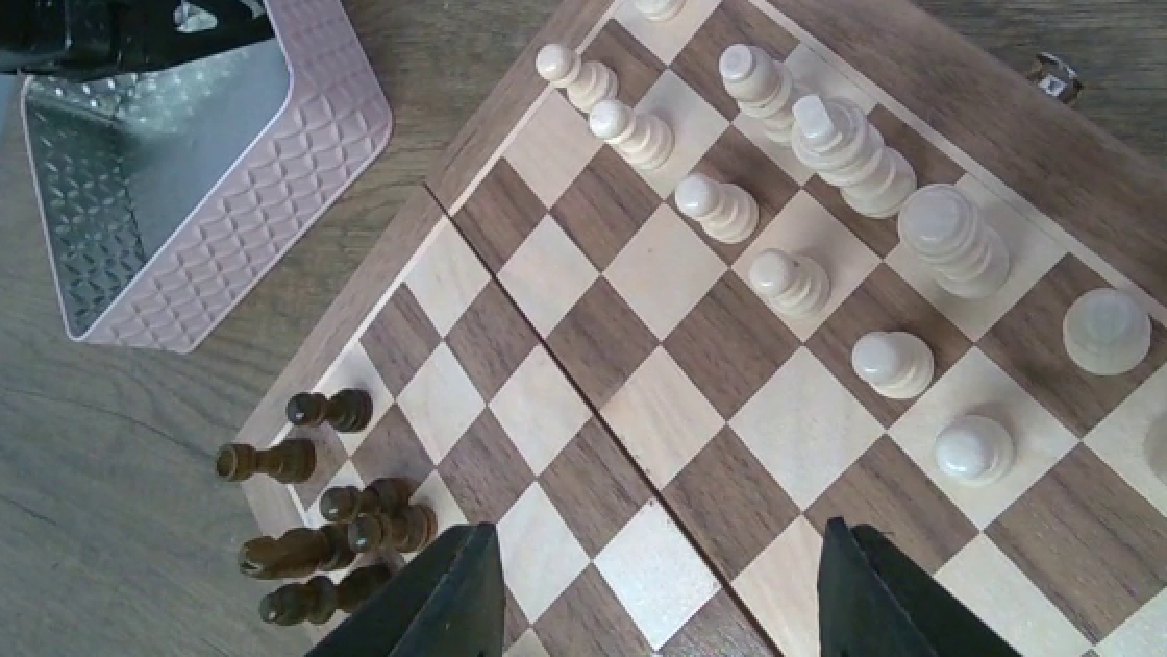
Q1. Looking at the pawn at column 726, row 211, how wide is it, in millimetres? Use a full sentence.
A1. Measured across, the pawn at column 726, row 211 comes to 15 mm.

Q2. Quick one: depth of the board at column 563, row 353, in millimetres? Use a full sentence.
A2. From the lens, the board at column 563, row 353 is about 252 mm away.

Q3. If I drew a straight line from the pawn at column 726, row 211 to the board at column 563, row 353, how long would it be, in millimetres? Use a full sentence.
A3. The distance separating the pawn at column 726, row 211 and the board at column 563, row 353 is roughly 71 mm.

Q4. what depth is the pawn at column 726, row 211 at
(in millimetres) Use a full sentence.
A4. The depth of the pawn at column 726, row 211 is 218 mm.

